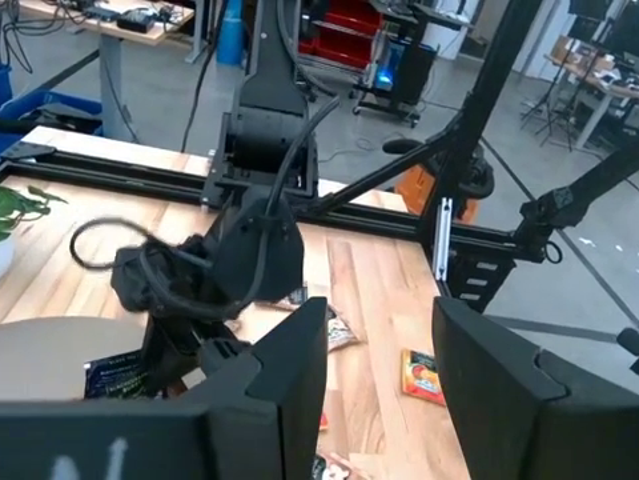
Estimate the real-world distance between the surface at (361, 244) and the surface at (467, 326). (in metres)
0.709 m

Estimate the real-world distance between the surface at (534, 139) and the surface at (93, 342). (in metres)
4.988 m

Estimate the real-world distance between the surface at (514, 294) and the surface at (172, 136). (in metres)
2.274 m

